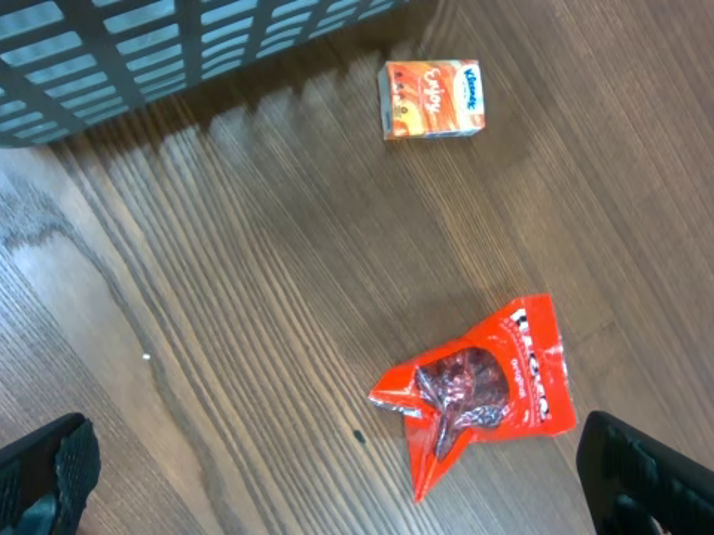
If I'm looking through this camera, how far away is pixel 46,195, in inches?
12.2 in

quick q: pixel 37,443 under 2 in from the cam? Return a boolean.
false

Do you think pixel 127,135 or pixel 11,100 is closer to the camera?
pixel 11,100

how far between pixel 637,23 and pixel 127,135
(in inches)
17.0 in

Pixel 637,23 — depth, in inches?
16.8 in

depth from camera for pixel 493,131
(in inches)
15.5 in

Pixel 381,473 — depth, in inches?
14.6 in

